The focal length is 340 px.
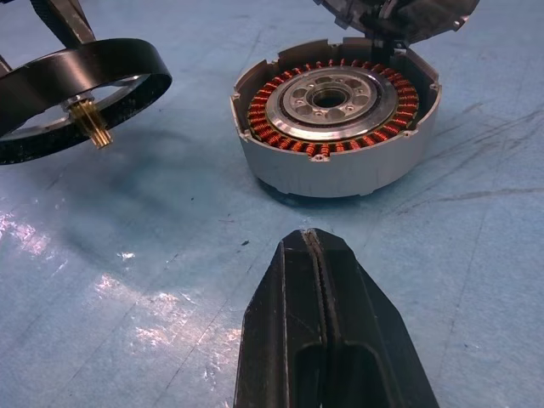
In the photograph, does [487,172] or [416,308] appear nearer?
[416,308]

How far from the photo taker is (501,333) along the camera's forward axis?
0.108 meters

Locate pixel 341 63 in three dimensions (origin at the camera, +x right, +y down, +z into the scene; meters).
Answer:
(0.040, -0.076, 0.182)

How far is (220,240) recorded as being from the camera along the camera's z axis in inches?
5.93

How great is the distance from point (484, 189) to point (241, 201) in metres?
0.108

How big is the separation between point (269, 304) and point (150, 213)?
11.7cm

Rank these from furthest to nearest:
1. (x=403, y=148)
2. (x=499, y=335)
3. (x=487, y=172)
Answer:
(x=487, y=172)
(x=403, y=148)
(x=499, y=335)

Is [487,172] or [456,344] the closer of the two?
[456,344]

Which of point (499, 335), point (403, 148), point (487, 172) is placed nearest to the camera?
point (499, 335)

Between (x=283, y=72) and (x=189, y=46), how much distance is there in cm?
13.9

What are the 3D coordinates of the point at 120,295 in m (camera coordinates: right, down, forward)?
(-0.062, 0.038, 0.140)

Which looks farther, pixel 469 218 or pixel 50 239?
pixel 50 239

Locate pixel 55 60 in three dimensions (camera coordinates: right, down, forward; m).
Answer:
(-0.077, -0.052, 0.121)

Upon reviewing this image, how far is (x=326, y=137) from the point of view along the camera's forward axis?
0.143 m

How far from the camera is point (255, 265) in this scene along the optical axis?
139 millimetres

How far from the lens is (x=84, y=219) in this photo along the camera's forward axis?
0.173 meters

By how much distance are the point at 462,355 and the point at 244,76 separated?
15.2cm

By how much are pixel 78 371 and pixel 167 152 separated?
4.69 inches

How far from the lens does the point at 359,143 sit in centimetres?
14.0

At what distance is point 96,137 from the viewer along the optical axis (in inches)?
6.62

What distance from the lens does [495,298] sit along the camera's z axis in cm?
11.5

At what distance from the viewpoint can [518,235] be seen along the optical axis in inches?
5.06

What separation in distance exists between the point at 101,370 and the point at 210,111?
0.156 metres
